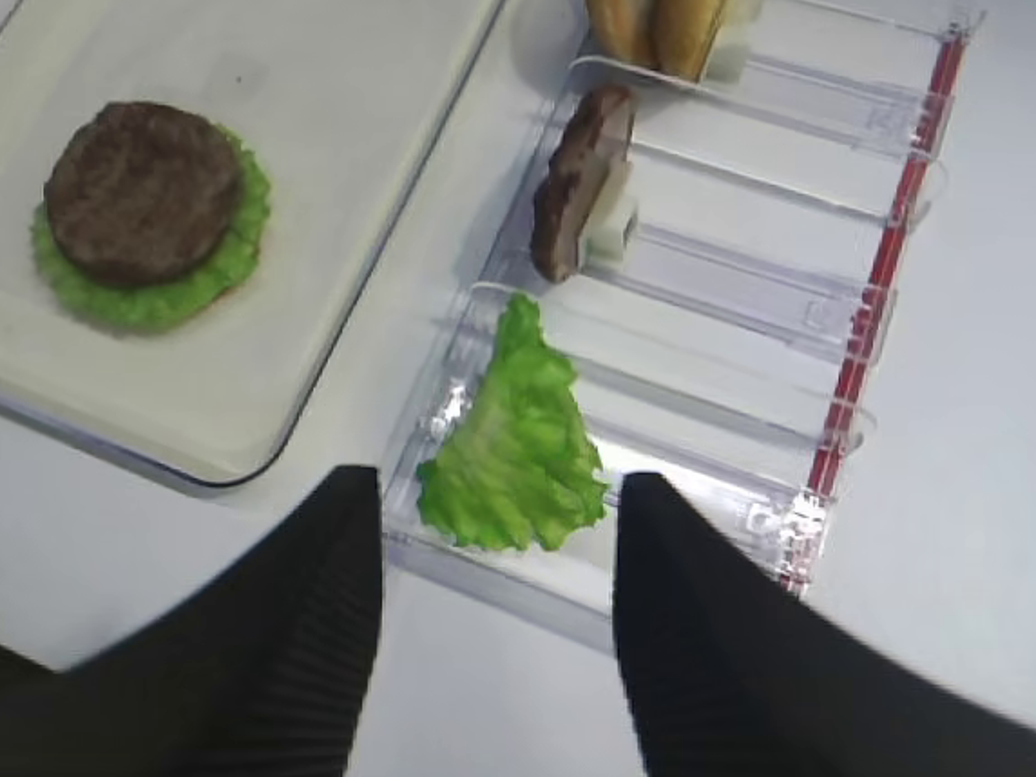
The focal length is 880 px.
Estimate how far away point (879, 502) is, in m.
0.385
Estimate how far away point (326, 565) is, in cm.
8.9
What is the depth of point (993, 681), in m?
0.359
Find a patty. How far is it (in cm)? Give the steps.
Location: (145, 187)
Opposite edges: (99, 281), (184, 112)
Size in the image = √((184 − 99)² + (281 − 112)²) = 189 px
True size ≈ 9.1 cm
Depth = focal length × true size ÷ size in the image = 880 × 9.1 ÷ 189 = 42.4 cm
